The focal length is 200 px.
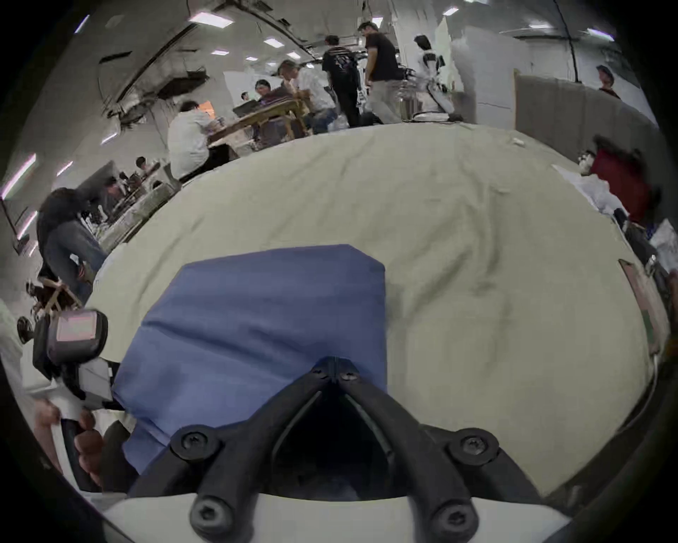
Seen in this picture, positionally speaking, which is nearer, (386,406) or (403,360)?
(386,406)

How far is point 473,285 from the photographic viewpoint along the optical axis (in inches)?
5.80

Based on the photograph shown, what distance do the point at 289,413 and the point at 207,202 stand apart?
609 mm

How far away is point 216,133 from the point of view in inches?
52.72

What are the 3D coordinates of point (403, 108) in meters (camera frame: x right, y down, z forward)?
(1.244, -3.162, 2.932)

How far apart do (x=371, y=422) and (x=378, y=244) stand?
0.554 ft

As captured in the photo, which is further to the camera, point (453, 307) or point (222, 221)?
point (222, 221)

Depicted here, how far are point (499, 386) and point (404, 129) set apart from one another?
2.663 ft

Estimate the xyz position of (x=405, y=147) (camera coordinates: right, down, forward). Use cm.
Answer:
(16.9, -31.6, 43.0)

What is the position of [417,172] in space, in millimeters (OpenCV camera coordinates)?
(139, -174, 308)

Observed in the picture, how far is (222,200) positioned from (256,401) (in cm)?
48.8

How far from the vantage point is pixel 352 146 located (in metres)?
0.51

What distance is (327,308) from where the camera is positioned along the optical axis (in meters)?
0.15

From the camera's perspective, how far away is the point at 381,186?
290mm

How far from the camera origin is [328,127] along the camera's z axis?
1715 mm

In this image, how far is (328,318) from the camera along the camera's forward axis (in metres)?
0.14

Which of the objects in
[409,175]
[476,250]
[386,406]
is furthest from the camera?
[409,175]

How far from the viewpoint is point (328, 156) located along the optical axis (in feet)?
1.54

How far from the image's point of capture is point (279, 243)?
241 mm

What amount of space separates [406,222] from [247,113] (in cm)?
225.1

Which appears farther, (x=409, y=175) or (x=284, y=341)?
(x=409, y=175)

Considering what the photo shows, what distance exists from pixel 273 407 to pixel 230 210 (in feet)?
1.32

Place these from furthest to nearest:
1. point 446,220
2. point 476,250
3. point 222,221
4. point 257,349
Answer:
1. point 222,221
2. point 446,220
3. point 476,250
4. point 257,349
